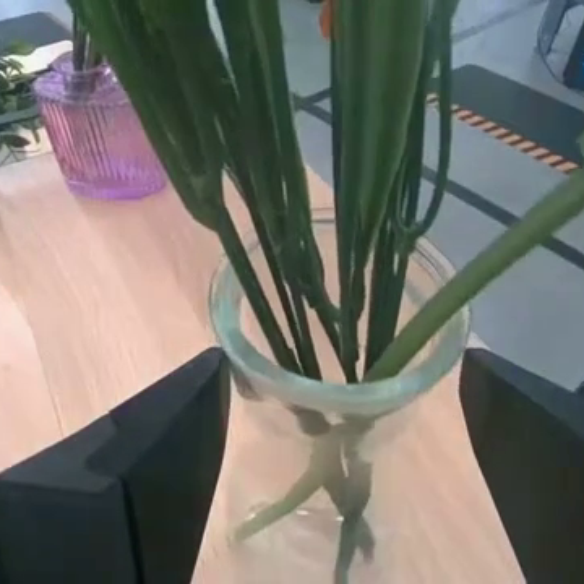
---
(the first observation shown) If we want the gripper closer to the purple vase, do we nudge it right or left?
left

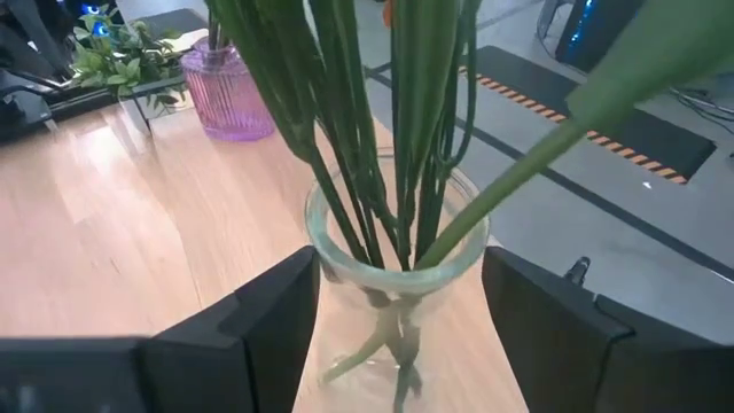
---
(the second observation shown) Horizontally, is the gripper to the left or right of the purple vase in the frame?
right

